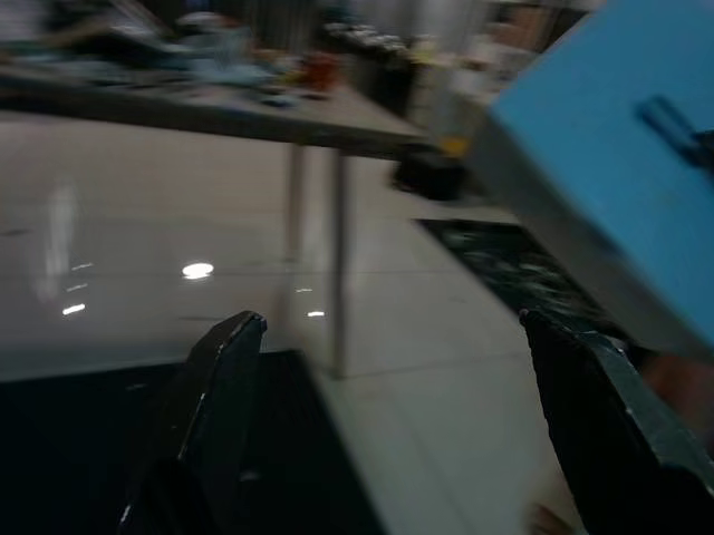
[request] Please tell me the depth of the point at (412,480) as seen from the camera.
[reply] 95.5 cm
[request] Is the point at (23,52) in front of the point at (559,438), as seen from the camera? Reply YES or NO.
[reply] NO
[request] The point at (146,21) is how far from the camera?
[reply] 96.6 cm
[request] The point at (341,465) and the point at (616,417): which is further from the camera?
[reply] the point at (341,465)
